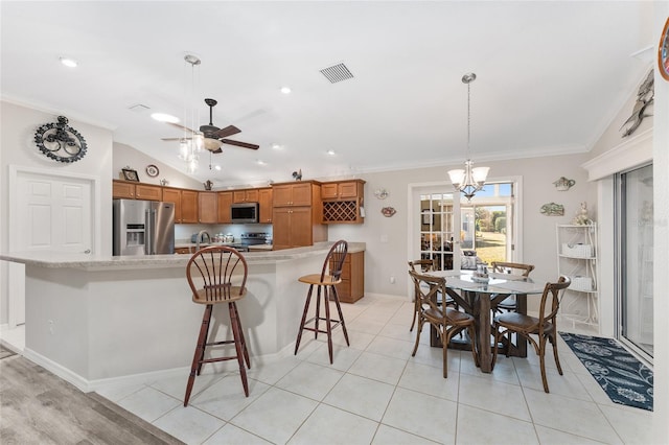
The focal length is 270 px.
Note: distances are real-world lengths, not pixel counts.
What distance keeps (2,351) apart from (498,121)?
20.2ft

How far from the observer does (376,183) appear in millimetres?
5055

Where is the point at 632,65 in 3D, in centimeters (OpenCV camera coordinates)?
(272, -144, 244)

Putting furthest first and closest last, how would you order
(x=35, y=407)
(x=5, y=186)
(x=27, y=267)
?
(x=5, y=186)
(x=27, y=267)
(x=35, y=407)

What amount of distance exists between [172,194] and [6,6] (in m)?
3.86

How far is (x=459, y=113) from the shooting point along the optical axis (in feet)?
10.9

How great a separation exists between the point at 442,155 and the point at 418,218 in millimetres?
1162

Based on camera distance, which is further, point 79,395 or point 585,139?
point 585,139

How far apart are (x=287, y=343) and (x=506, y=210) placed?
6807 millimetres

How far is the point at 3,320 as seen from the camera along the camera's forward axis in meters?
3.35

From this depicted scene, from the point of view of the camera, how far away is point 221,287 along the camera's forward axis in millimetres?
2104

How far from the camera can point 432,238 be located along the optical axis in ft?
15.6

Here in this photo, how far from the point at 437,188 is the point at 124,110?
16.4 feet

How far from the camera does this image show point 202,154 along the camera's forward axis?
537 centimetres

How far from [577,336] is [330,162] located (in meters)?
4.34

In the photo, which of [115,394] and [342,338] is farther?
[342,338]

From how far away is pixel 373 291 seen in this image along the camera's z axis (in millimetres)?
5051

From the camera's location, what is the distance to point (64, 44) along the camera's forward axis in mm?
2578

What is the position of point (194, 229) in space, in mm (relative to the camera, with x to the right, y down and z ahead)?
(-3429, 167, 6559)

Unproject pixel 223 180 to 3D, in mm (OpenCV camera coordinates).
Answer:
(-2775, -1055, 6652)

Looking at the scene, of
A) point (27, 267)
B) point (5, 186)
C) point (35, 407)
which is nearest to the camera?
point (35, 407)

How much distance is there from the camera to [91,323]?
6.98ft

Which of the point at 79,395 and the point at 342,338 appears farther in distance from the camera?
the point at 342,338
